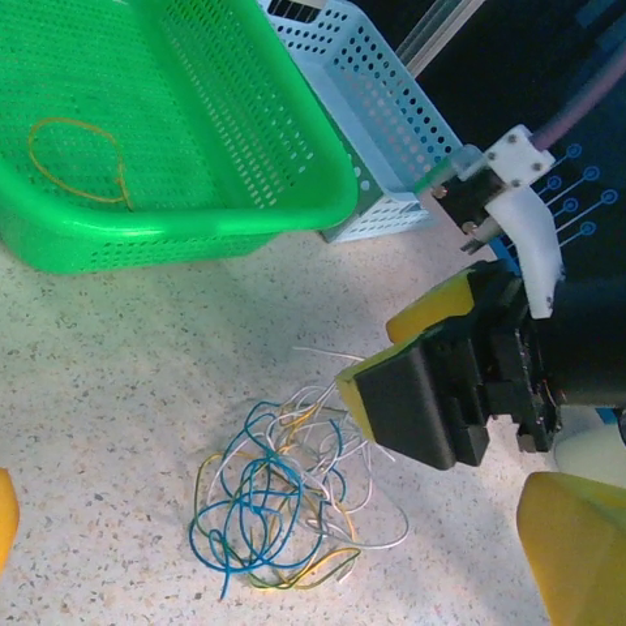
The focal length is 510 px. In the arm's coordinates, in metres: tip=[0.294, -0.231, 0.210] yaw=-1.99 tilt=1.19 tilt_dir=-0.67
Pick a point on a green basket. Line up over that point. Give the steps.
Green basket: pixel (234, 157)
Where the gripper would land: (37, 609)
Offset right in the image ≈ 0.069 m
Offset up in the image ≈ 0.346 m
Image right, in the arm's axes = (cos(yaw), sin(yaw)) = (cos(-1.99), sin(-1.99)) = (-0.407, -0.913)
Image up, in the arm's axes = (-sin(yaw), cos(yaw)) = (0.913, -0.407)
Move = offset right * image right + offset up * image up = 0.069 * (-0.407, -0.913) + 0.346 * (0.913, -0.407) = (0.288, -0.204) m
Target = tip + move = (0.294, -0.231) + (0.288, -0.204) = (0.582, -0.435) m
Distance to move = sqrt(0.288^2 + (-0.204)^2) = 0.353 m
Lined up to begin with (within 0.02 m)? 0.353 >= 0.02, so no
